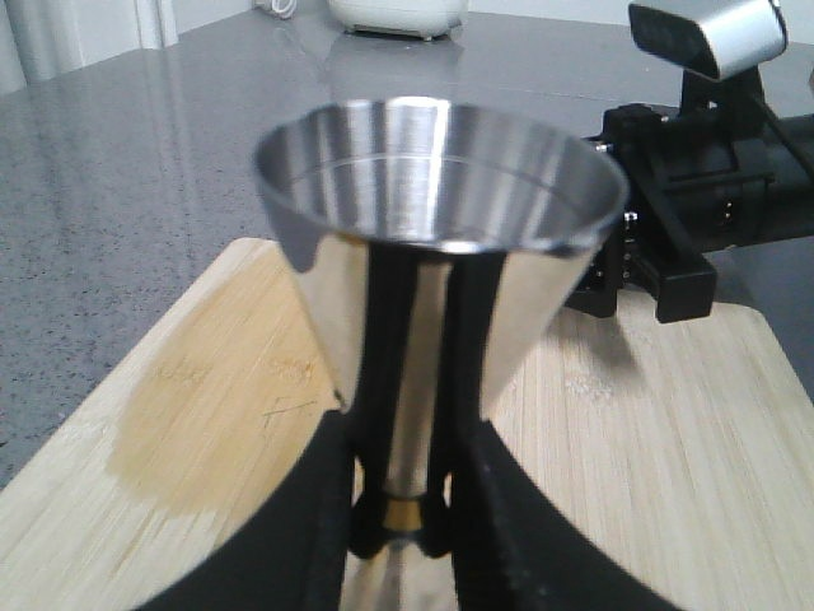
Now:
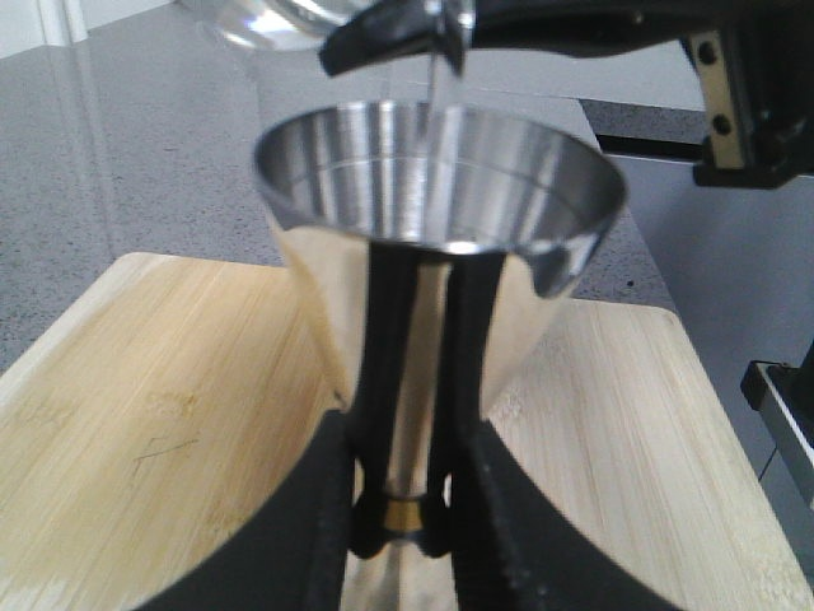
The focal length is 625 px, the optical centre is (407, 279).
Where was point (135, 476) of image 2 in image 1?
[266, 428]
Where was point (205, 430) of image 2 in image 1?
[323, 394]
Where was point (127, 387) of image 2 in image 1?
[252, 353]
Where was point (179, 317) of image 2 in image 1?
[290, 295]
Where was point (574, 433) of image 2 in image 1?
[665, 416]
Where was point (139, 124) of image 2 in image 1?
[232, 122]
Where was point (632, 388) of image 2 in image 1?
[720, 379]
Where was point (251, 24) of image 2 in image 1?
moved
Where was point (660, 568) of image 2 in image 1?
[753, 539]
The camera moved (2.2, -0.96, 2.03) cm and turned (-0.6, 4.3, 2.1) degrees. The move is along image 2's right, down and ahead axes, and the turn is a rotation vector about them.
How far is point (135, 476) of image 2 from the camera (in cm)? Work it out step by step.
Same point in image 1: (266, 428)
Lens distortion: small
Without the rotation = (266, 428) rotated by (0.6, -4.3, -2.1) degrees = (222, 430)
Disparity in x = 222 - 135 = 87 px
Pixels from centre = 222 - 407 = -185 px
Depth = (focal length · move right - pixels from centre · move ahead) / disparity = (625 · 2.2 - (-185) · 2.03) / 87 = (1375 - (-375.55)) / 87 = 1750.55 / 87 = 20.1 cm
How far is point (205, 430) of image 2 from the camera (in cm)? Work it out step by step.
Same point in image 1: (323, 394)
Lens distortion: small
Without the rotation = (323, 394) rotated by (0.6, -4.3, -2.1) degrees = (279, 393)
Disparity in x = 279 - 205 = 74 px
Pixels from centre = 279 - 407 = -128 px
Depth = (focal length · move right - pixels from centre · move ahead) / disparity = (625 · 2.2 - (-128) · 2.03) / 74 = (1375 - (-259.84)) / 74 = 1634.84 / 74 = 22.1 cm
